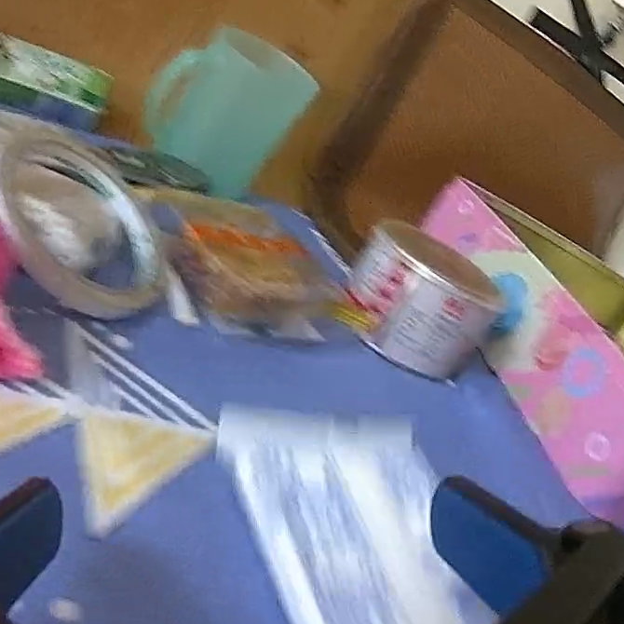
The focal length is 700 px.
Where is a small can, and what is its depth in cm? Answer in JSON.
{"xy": [426, 302], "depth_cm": 34.2}
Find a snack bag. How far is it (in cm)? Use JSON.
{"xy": [249, 274], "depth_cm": 29.5}
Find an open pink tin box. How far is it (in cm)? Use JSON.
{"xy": [612, 376], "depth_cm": 33.0}
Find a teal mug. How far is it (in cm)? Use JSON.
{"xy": [230, 106], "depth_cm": 42.9}
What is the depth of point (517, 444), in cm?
34.1
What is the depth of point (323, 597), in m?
0.195
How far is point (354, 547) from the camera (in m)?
0.221
